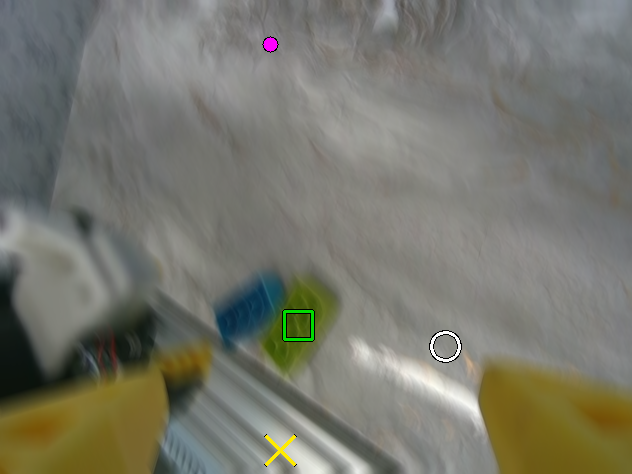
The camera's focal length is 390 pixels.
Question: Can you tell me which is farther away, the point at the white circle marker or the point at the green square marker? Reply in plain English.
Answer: The point at the green square marker lies farther out.

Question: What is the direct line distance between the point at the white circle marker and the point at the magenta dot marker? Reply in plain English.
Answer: My estimate is 29.0 cm.

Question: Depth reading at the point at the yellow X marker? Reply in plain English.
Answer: The depth is 30.6 cm.

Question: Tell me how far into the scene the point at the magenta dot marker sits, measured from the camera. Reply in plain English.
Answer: It's 34.4 cm away.

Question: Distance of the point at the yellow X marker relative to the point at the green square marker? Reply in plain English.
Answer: Close to 11.2 cm.

